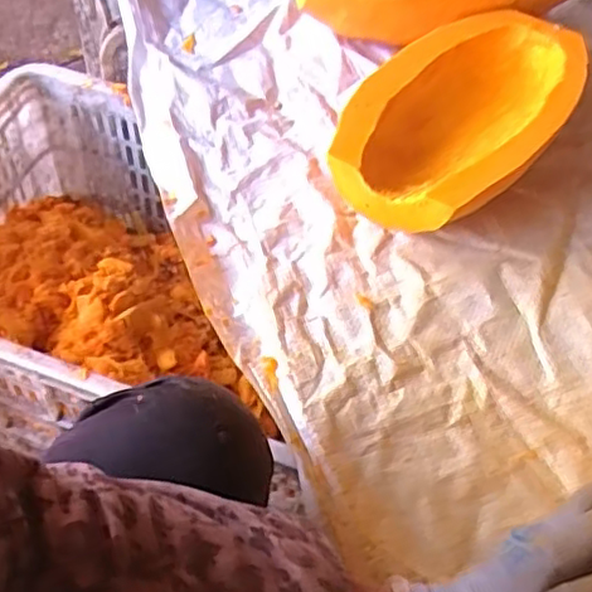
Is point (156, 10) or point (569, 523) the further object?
point (156, 10)

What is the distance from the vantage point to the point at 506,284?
1.921ft

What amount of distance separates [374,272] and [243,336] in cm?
12.4

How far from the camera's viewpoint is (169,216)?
2.013 ft

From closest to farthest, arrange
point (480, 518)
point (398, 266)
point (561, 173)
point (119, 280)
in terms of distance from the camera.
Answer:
point (480, 518)
point (398, 266)
point (561, 173)
point (119, 280)

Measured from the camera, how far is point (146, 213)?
0.948 meters

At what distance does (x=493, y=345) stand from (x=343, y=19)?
356mm

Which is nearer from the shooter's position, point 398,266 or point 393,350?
point 393,350

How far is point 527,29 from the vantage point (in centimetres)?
68.5

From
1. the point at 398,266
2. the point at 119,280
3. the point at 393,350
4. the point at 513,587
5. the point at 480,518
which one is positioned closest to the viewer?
the point at 513,587

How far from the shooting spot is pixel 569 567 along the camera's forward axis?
338 mm

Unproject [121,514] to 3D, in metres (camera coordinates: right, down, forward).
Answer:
(-0.079, 0.099, 0.321)

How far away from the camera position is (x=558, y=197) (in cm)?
64.5

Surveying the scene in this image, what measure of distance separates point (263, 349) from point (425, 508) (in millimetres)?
160

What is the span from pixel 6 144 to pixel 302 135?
367 mm

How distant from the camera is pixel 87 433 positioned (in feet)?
1.319

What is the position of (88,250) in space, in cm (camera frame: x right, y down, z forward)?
(-24.0, -5.3, 83.2)

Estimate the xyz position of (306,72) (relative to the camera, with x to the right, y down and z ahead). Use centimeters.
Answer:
(1.0, -22.0, 72.8)

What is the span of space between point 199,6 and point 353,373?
0.478 m

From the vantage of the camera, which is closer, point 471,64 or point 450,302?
point 450,302

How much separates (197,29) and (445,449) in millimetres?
514

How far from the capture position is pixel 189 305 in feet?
2.741

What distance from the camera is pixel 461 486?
18.88 inches
